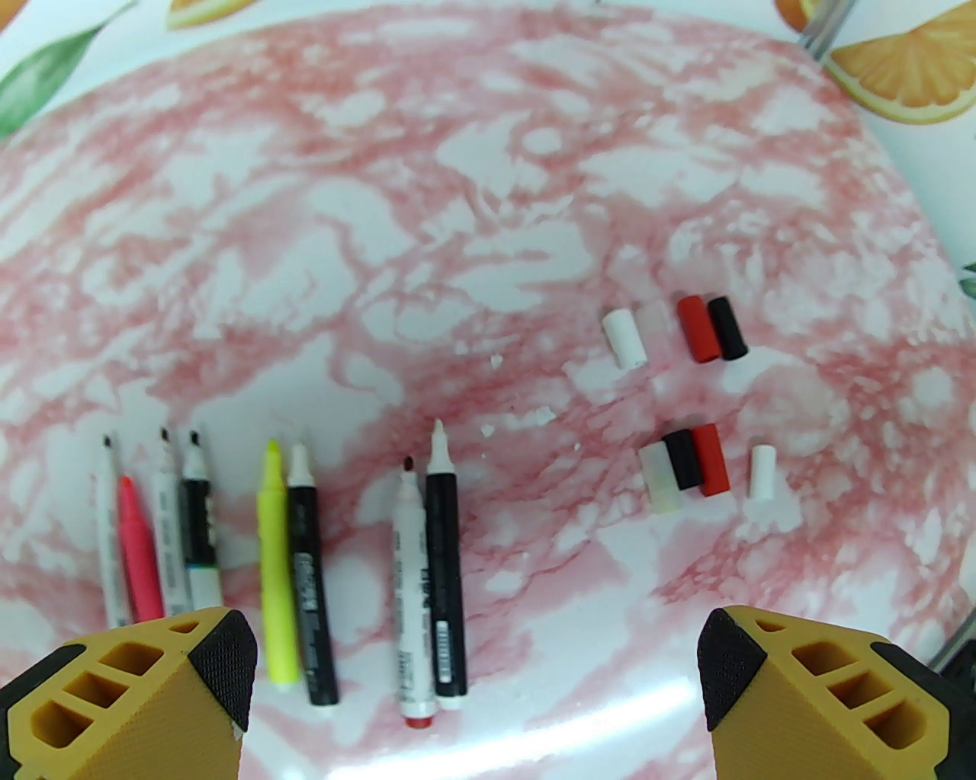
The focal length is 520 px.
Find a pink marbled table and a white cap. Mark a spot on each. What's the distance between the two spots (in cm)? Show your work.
Pink marbled table: pixel (473, 229), depth: about 29.3 cm
White cap: pixel (624, 340), depth: about 26.6 cm
Gap in the image plane: about 10.5 cm
Depth gap = 29.3 - 26.6 = 2.7 cm
Straight-line distance = sqrt(gap in the image plane^2 + depth gap^2) = sqrt(10.5^2 + 2.7^2) = 10.8 cm
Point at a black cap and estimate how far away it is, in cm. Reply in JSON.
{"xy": [682, 459], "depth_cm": 24.9}
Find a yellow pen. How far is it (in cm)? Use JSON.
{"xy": [276, 564], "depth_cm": 21.4}
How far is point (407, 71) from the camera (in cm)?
33.8
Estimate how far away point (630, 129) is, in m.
0.337
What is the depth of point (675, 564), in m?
0.243
